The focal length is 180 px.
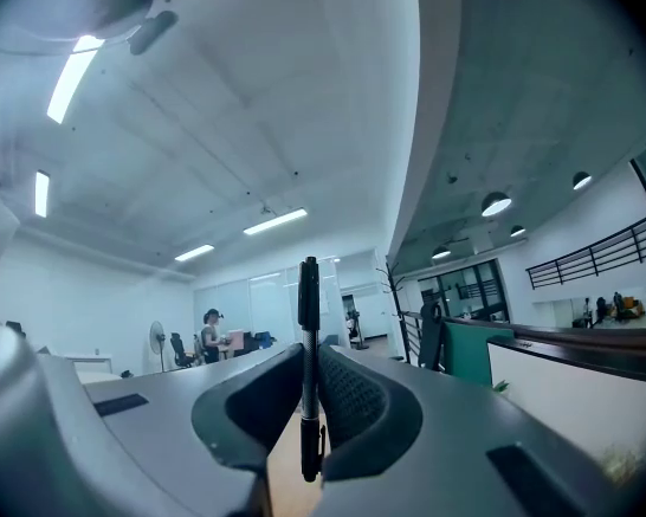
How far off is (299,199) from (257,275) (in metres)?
2.124

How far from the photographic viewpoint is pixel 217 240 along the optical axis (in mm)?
4763

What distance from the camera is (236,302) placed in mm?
4228

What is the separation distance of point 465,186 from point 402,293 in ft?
12.941

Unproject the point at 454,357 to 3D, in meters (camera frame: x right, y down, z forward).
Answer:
(0.932, 0.689, 1.007)

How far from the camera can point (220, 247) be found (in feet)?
15.830

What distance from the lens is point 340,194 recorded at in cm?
396.7

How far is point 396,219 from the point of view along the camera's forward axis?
2126 mm

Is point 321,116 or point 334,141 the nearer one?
point 321,116

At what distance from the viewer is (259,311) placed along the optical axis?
13.088ft

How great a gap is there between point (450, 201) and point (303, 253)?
3890 mm

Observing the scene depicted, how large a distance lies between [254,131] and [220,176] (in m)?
1.150

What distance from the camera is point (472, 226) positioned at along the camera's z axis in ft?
15.529

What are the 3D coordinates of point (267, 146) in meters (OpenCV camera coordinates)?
(-0.881, -1.848, 2.575)

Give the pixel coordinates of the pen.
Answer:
(310, 341)

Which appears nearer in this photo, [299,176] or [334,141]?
[334,141]

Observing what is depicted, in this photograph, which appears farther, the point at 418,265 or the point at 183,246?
the point at 418,265

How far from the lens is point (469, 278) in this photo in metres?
5.494
